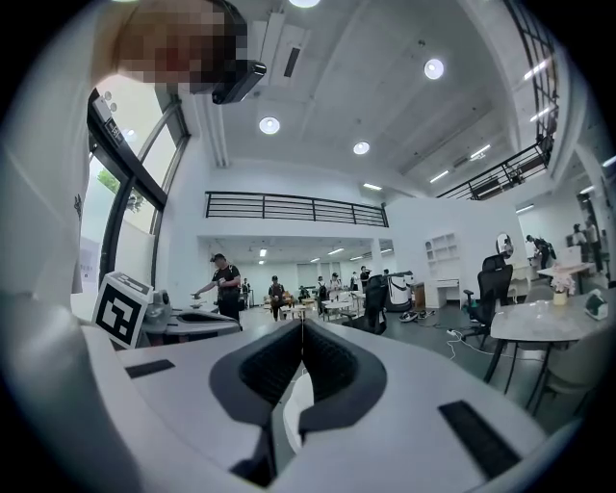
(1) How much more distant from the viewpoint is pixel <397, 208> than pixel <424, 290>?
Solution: approx. 1.33 metres
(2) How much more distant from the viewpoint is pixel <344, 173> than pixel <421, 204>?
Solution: approx. 1.31 metres
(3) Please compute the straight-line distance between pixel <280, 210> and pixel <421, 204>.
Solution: approx. 4.33 metres
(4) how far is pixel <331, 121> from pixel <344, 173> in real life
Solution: approx. 1.89 metres
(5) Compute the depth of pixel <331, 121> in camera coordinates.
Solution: approx. 3.81 metres
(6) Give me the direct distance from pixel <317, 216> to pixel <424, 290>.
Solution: approx. 3.80 metres
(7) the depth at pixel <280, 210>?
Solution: approx. 4.05 metres
